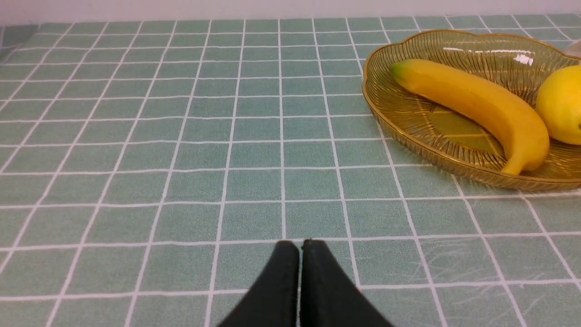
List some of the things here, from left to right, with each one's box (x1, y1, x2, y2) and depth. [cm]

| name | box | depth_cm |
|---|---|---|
| yellow fruit | [390, 59, 549, 175] | 33.3 |
| yellow fruit | [536, 65, 581, 145] | 34.8 |

